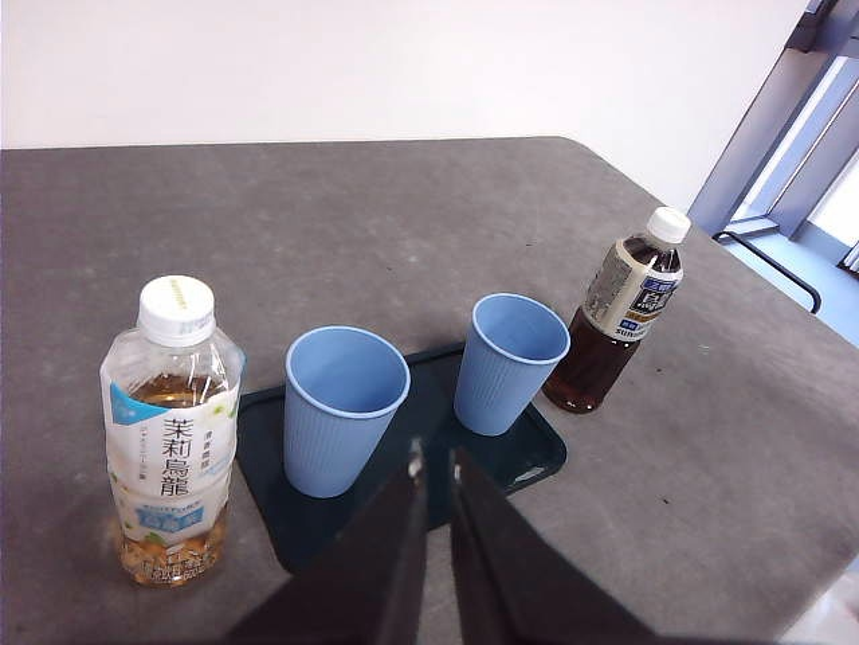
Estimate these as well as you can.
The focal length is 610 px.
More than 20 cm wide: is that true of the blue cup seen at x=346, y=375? no
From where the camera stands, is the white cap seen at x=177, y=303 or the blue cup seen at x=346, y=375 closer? the white cap
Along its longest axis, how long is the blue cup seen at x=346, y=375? 12.1 cm
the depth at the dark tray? 54.3 cm
